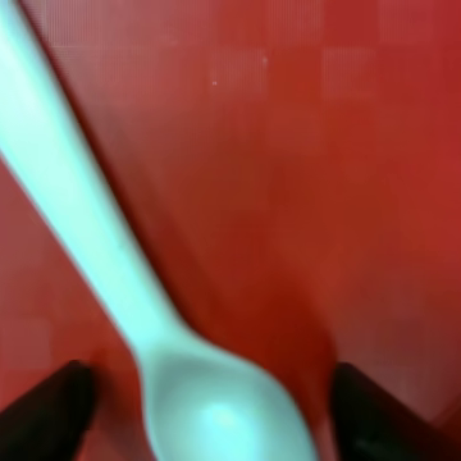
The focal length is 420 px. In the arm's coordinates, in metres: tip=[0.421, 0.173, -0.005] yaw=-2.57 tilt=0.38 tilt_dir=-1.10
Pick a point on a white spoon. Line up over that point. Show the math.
White spoon: pixel (222, 416)
Where the gripper would land: (207, 381)
Gap right in the picture ≈ 0.004 m
Gap up in the picture ≈ -0.007 m
Picture right, in the arm's axes = (cos(yaw), sin(yaw)) = (cos(-2.57), sin(-2.57)) = (-0.841, -0.541)
Picture up, in the arm's axes = (-sin(yaw), cos(yaw)) = (0.541, -0.841)
Move = gap right · picture right + gap up · picture up = 0.004 · (-0.841, -0.541) + (-0.007) · (0.541, -0.841) = (-0.007, 0.004) m
New position = tip + move = (0.421, 0.173) + (-0.007, 0.004) = (0.414, 0.177) m
Length of the move = √((-0.007)² + 0.004²) = 0.008 m
Lined up before moving (within 0.02 m)? 0.008 < 0.02, so yes
